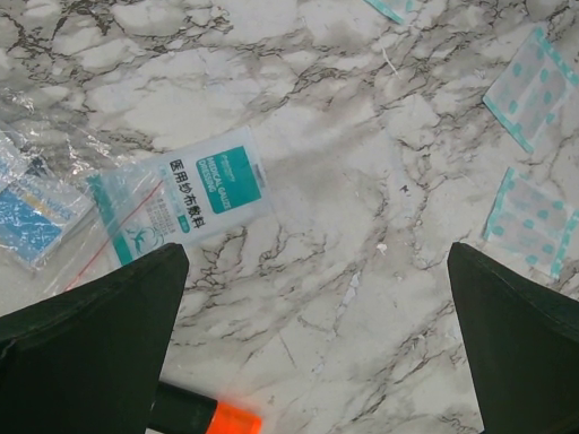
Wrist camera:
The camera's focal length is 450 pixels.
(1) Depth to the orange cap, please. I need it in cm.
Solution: 27.2 cm
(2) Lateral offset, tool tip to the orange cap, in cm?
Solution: 5.7 cm left
